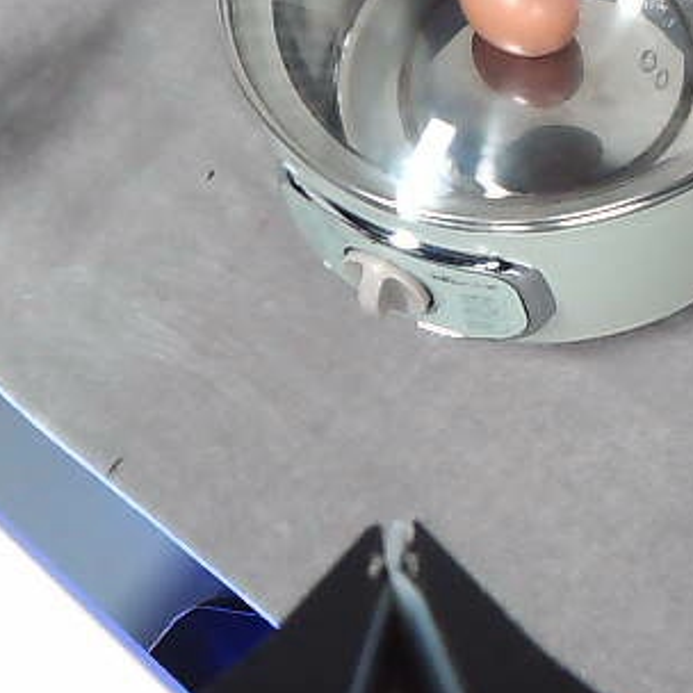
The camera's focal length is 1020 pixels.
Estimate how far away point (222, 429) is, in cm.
49.3
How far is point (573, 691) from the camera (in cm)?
8.9
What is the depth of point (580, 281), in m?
0.381
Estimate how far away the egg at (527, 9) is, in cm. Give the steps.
Actual size ≈ 4.8 cm
Edge pixels: (464, 11), (578, 8)
Apparent size = √((578 - 464)² + (11 - 8)²) = 114 px
Distance = focal length × actual size / apparent size = 1020 × 4.8 / 114 = 42.9 cm
